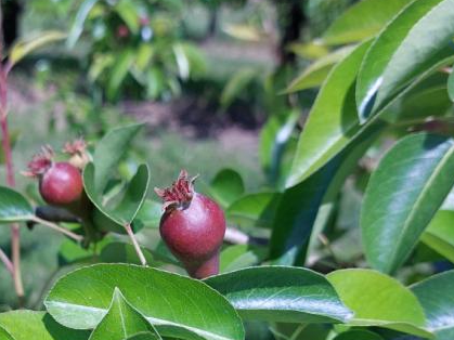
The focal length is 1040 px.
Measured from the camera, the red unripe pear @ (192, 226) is 292 mm away.
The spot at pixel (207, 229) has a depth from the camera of 293 mm.
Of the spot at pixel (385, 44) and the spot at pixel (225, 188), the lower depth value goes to the spot at pixel (385, 44).
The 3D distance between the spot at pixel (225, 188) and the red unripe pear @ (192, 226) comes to 145 mm.
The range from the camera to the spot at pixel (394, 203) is 333 mm.
